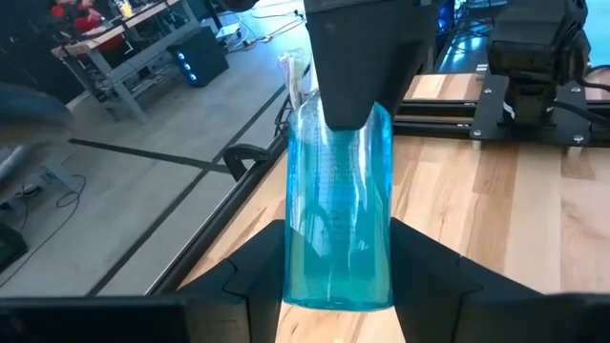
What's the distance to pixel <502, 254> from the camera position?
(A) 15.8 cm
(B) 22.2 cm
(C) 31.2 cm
C
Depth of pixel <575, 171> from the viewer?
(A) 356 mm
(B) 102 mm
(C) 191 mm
A
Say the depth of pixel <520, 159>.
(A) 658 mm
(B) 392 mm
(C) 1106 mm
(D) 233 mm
B
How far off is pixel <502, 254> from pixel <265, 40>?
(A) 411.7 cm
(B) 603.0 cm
A
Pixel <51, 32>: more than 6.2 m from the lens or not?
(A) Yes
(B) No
B
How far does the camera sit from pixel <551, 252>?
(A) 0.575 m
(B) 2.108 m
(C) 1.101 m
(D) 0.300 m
D
